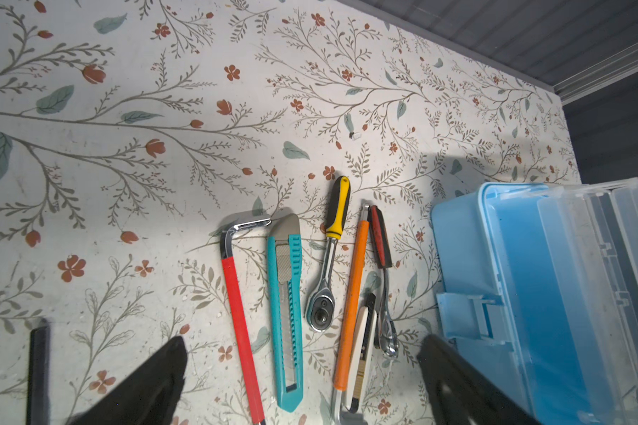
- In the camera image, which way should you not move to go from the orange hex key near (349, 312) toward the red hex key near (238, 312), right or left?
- right
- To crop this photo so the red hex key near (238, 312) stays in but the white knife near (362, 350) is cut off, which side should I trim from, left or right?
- right
